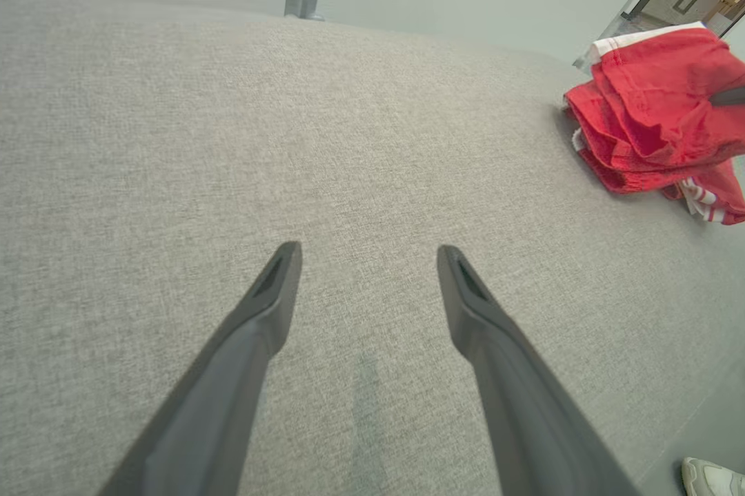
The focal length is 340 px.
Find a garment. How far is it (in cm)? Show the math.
Location: (659, 117)
Edge pixels: (642, 190), (708, 29)
Apparent size = sqrt((708 - 642)**2 + (190 - 29)**2) = 174 px
Real size ~ 15.1 cm
Depth = focal length * real size / apparent size = 340 * 15.1 / 174 = 29.5 cm
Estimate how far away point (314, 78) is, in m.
0.257
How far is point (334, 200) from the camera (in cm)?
19.1
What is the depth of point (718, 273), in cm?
30.3
